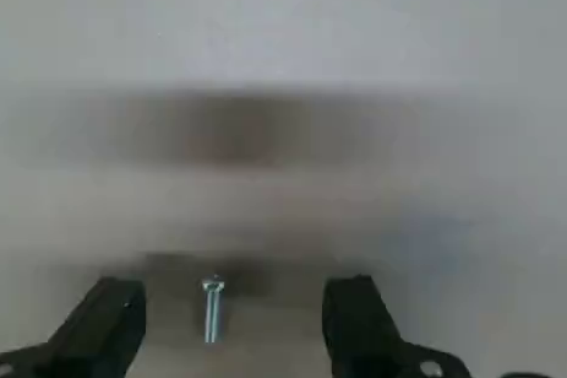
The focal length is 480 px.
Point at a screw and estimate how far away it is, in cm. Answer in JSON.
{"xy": [212, 308], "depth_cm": 19.1}
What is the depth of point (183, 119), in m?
0.19
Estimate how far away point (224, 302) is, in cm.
19.4
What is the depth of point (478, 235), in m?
0.19
